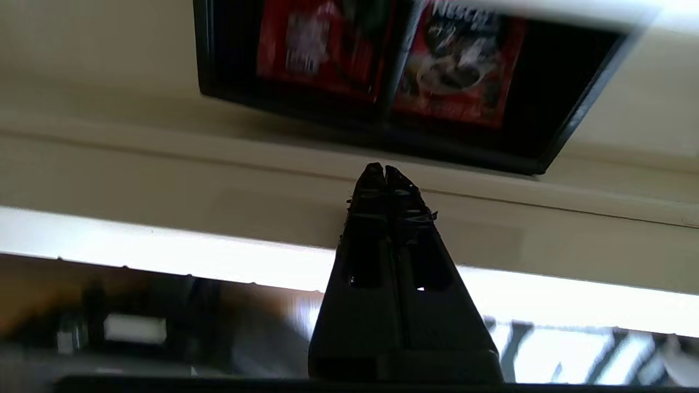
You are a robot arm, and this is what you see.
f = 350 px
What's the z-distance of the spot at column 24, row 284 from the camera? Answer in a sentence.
The spot at column 24, row 284 is at a depth of 0.452 metres.

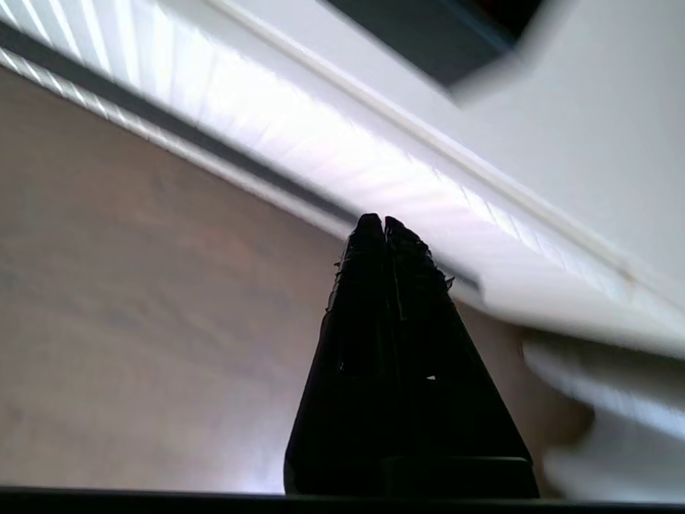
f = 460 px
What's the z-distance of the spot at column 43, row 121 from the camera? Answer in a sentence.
The spot at column 43, row 121 is at a depth of 0.564 metres.

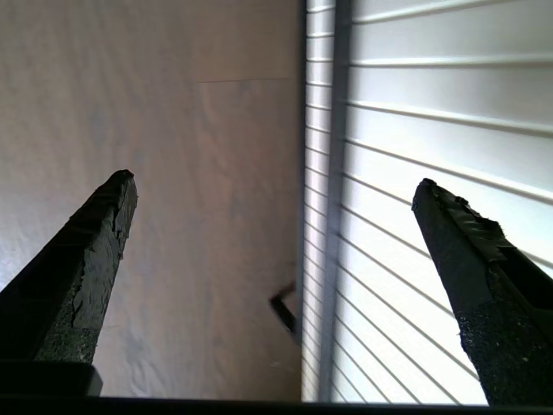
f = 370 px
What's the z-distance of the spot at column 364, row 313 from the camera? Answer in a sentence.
The spot at column 364, row 313 is at a depth of 0.328 metres.

